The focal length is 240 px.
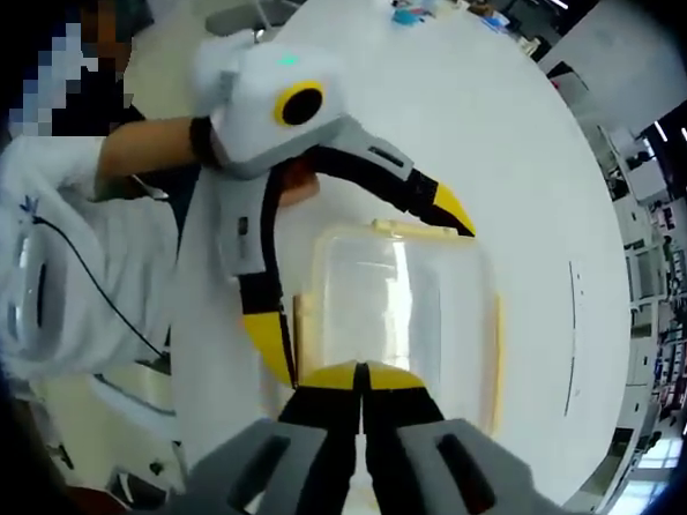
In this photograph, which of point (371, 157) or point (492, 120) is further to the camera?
point (492, 120)

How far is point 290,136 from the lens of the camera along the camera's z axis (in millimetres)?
111

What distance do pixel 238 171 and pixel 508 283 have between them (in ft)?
1.005

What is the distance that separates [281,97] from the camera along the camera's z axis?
8.7 cm

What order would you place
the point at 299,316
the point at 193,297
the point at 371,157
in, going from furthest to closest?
the point at 193,297 → the point at 371,157 → the point at 299,316

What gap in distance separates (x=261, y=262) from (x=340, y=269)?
10.0 cm

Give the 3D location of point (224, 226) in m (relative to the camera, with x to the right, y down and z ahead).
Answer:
(-0.068, -0.017, 0.126)

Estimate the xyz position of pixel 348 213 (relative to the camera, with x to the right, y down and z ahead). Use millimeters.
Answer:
(4, -43, 231)

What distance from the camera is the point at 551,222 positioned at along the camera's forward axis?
306 mm

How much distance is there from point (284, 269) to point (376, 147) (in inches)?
4.93

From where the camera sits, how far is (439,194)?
157 mm

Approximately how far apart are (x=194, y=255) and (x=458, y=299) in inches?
10.43

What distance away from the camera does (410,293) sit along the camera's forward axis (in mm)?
224

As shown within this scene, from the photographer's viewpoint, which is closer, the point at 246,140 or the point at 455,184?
the point at 246,140

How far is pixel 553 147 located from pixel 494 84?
21.9 centimetres

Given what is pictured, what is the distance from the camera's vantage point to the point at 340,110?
11.5 centimetres

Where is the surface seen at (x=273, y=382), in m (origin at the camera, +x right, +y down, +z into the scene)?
(-0.061, 0.106, 0.181)

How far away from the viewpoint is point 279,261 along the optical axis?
0.208 metres

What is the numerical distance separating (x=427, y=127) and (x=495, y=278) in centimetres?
22.0

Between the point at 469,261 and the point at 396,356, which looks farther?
the point at 469,261

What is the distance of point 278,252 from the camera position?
8.25 inches

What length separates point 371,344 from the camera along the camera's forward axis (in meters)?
0.205

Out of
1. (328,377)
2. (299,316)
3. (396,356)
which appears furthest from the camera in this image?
(396,356)
